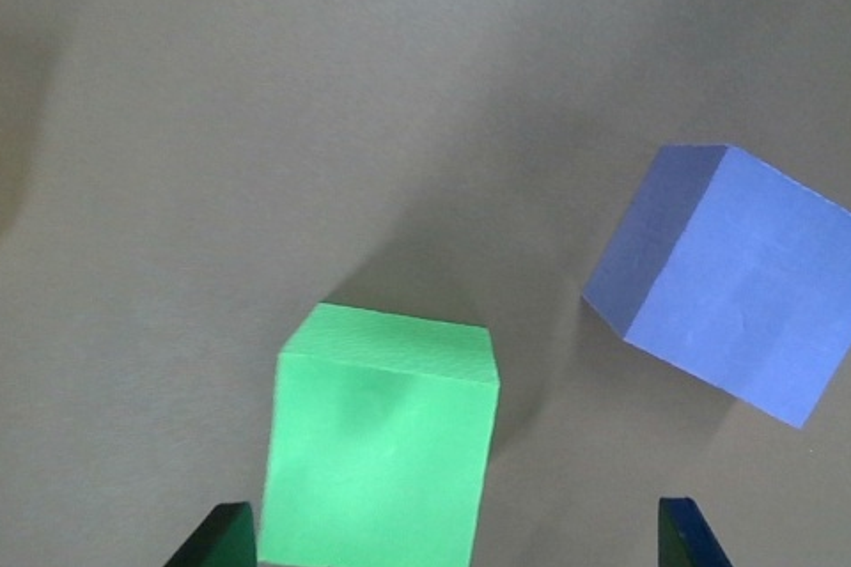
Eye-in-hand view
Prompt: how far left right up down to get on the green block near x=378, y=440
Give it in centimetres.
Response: left by 2.2 cm and up by 1.1 cm

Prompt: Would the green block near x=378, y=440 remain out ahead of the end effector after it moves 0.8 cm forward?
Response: yes

